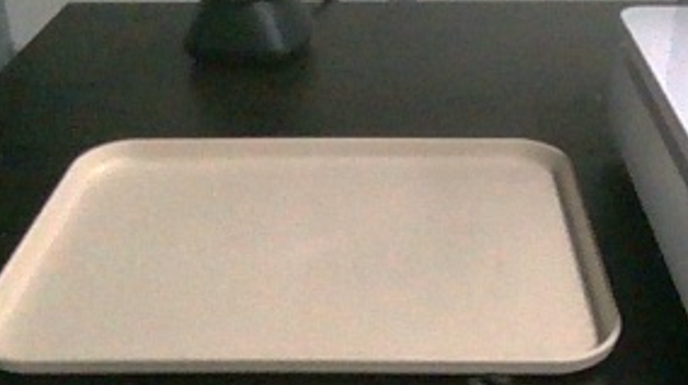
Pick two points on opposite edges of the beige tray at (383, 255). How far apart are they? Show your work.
Physical size ≈ 29.9 cm
Opposite edges: (13, 255), (597, 255)
Apparent size = 597 − 13 = 584 px
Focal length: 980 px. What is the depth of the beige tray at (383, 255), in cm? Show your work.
Depth = focal length × physical size / apparent size = 980 × 29.9 / 584 = 50.2 cm
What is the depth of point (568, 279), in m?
0.492
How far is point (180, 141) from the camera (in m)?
0.616
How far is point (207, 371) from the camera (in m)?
0.434
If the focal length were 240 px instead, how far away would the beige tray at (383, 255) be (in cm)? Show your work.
Depth = focal length × physical size / apparent size = 240 × 29.9 / 584 = 12.3 cm
